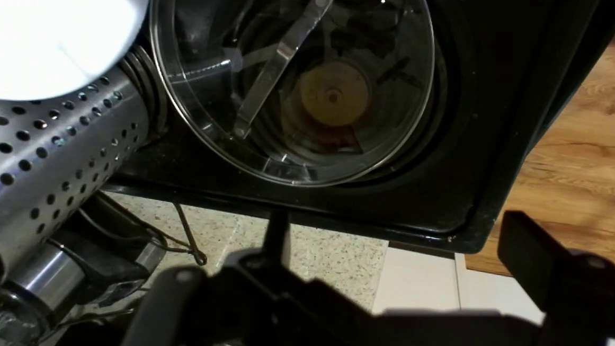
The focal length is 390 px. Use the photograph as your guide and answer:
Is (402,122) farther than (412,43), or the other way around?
(402,122)

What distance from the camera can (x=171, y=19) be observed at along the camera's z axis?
338mm

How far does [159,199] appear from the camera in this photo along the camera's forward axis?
46.1cm

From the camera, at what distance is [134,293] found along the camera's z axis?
61.8 centimetres

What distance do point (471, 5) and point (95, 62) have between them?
25.8 cm

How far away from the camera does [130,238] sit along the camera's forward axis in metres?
0.533

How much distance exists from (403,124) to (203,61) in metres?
0.186

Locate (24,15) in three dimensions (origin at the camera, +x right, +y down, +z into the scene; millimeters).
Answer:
(-162, -90, 231)

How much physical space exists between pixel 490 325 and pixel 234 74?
0.310 metres

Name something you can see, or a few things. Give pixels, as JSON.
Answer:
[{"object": "see-through glass lid", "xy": [392, 109]}]

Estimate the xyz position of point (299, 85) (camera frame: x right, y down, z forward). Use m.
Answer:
(-0.007, -0.076, 0.340)

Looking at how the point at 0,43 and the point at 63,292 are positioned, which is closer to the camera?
the point at 0,43

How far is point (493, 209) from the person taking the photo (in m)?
0.377

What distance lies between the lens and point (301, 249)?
554mm

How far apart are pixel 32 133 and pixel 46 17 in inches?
3.38

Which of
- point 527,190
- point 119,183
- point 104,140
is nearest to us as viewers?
point 104,140

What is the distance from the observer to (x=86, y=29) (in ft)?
0.743

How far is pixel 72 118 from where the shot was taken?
30.2cm
